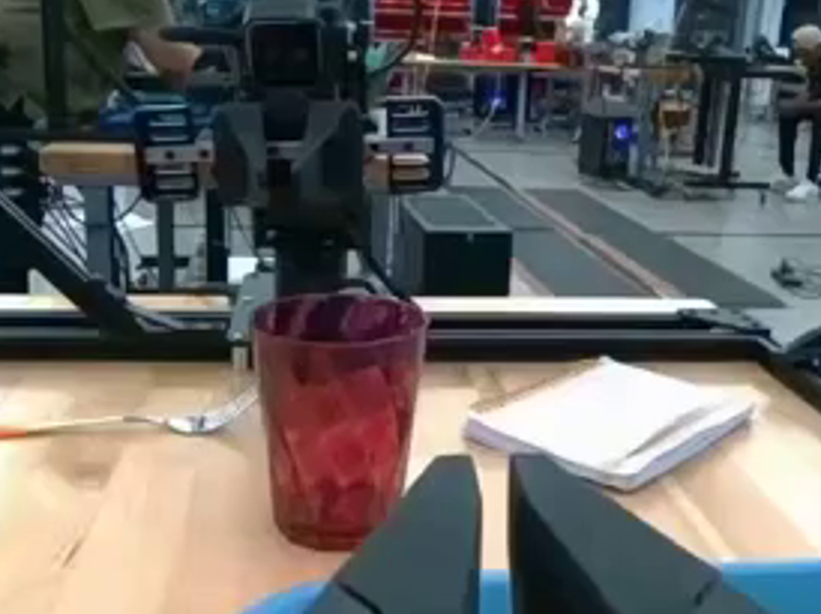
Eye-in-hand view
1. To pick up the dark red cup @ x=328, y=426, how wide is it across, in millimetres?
74 millimetres
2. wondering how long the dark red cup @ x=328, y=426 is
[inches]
5.3 inches
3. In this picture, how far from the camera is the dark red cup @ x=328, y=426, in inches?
19.0 inches
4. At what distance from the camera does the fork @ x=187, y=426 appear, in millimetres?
631 millimetres
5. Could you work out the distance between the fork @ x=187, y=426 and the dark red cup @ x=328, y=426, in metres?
0.181 metres
